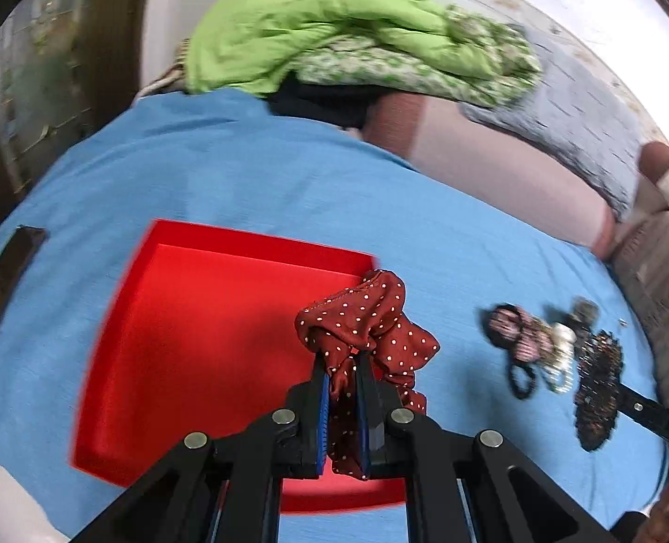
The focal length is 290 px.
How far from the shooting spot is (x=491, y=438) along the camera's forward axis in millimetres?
59

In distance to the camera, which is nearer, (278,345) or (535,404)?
(278,345)

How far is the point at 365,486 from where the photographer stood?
0.545 feet

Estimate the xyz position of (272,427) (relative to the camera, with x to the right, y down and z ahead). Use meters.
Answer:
(-0.018, 0.044, 0.071)

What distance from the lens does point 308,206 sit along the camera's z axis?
37.1 cm

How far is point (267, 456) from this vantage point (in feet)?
0.194

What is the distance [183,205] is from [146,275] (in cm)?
11.1

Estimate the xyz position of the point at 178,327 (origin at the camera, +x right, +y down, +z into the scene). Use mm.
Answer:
(-131, 46, 212)

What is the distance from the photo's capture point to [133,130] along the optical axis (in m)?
0.388

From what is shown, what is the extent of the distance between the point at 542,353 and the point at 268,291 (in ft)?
1.085

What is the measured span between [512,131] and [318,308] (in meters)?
0.675

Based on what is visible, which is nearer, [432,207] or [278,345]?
[278,345]

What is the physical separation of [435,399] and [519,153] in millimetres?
599

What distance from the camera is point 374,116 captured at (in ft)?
1.889

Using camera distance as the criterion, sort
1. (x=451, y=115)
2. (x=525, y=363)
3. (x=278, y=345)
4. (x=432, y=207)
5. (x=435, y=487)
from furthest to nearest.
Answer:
1. (x=451, y=115)
2. (x=432, y=207)
3. (x=525, y=363)
4. (x=278, y=345)
5. (x=435, y=487)

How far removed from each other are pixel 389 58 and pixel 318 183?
35.6 centimetres

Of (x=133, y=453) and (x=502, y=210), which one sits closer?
(x=133, y=453)

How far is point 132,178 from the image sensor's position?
31.3 cm

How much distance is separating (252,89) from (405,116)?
33.3cm

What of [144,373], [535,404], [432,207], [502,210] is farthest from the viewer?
[502,210]

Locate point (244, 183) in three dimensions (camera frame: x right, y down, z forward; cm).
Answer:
(-12.3, -12.1, 36.7)

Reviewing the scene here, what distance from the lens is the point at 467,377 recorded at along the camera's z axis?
0.260 m

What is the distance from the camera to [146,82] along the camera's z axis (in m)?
0.703
